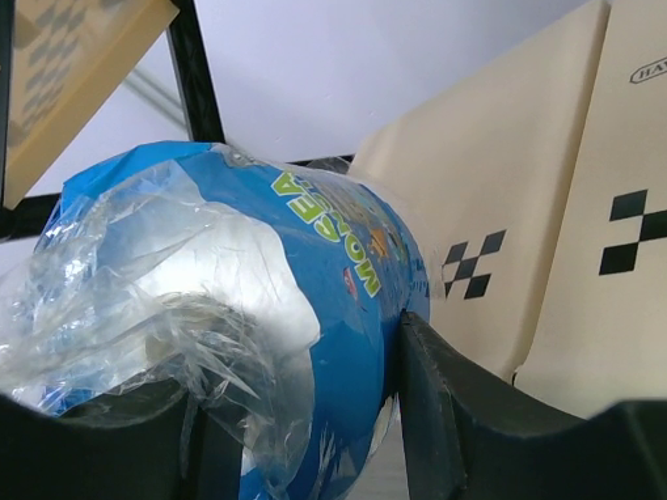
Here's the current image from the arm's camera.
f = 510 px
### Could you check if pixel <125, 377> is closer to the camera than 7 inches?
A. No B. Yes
B. Yes

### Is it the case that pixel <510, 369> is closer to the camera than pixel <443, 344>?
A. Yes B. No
B. No

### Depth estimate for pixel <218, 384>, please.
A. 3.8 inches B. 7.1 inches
A. 3.8 inches

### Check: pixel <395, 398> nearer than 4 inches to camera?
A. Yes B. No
B. No

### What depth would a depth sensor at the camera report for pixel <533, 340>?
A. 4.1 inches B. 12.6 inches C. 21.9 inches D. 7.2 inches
D. 7.2 inches

